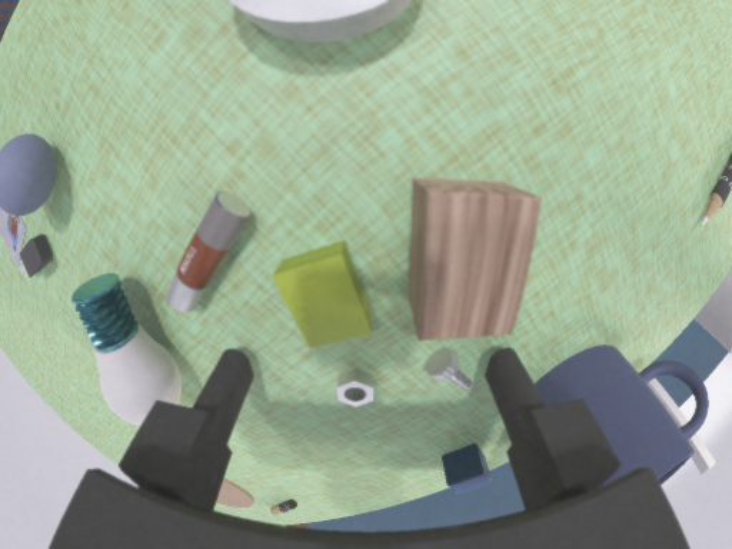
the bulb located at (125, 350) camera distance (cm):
9.0
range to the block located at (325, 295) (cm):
9.6
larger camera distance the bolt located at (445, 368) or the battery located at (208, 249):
bolt
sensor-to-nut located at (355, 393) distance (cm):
13.1
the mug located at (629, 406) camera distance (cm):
8.7
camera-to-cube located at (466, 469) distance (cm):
14.8
